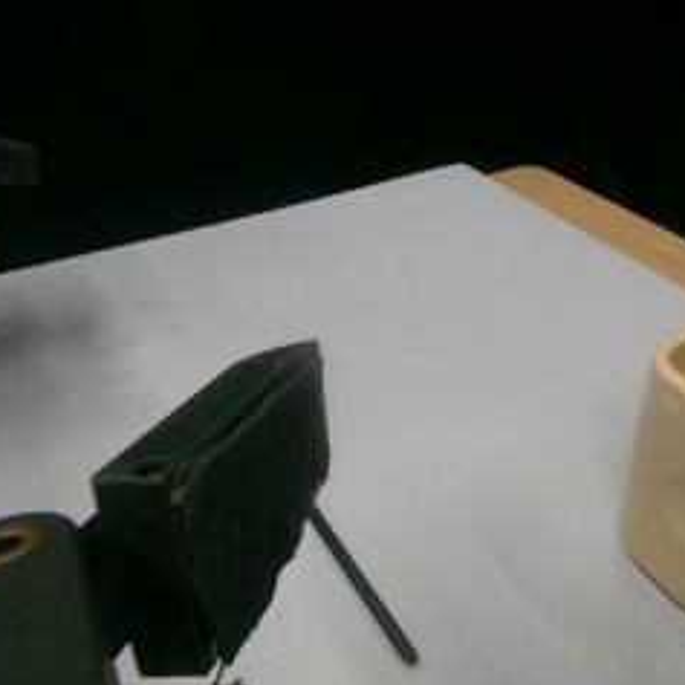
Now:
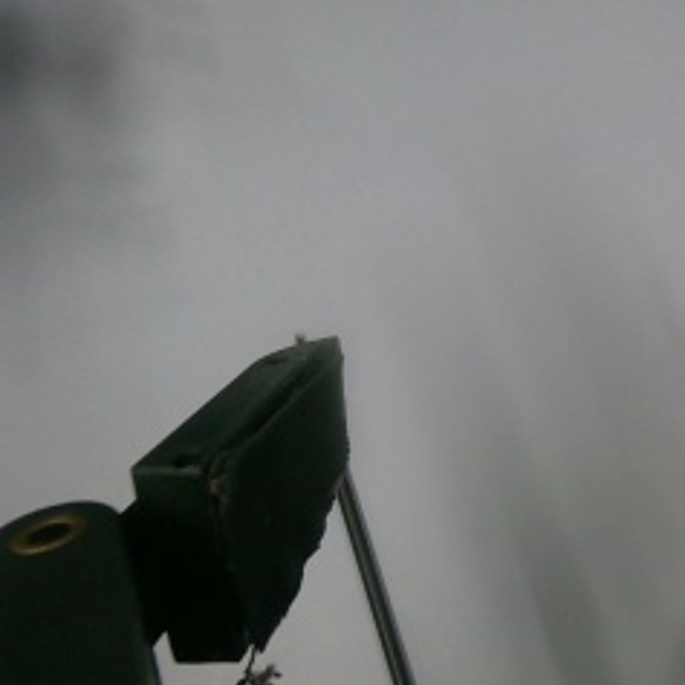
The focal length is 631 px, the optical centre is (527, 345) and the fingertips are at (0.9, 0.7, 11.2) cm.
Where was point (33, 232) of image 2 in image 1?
[42, 425]
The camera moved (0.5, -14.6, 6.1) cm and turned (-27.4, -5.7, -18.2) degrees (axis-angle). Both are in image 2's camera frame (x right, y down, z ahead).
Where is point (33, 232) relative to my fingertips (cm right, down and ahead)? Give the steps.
Same point in image 1: (42, 425)
Lens distortion: small
Corrected for the turn = (42, 425) rotated by (27.4, 5.7, 18.2) degrees = (136, -36)
Disparity in y = -36 - 232 = -268 px
Pixels from centre = -36 - 345 = -381 px
Depth = (focal length × move down - pixels from centre × move ahead) / disparity = (631 × (-14.6) - (-381) × 6.1) / (-268) = (-9212.6 - (-2324.1)) / (-268) = -6888.5 / (-268) = 25.7 cm
Right of the camera ≈ -20.4 cm
Down from the camera ≈ -4.7 cm
From the fingertips = (right, down, depth) - fingertips = (-20.4, -4.7, 25.7) - (0.9, 0.7, 11.2) = (-21.3, -5.4, 14.5) cm
Between the fingers? no
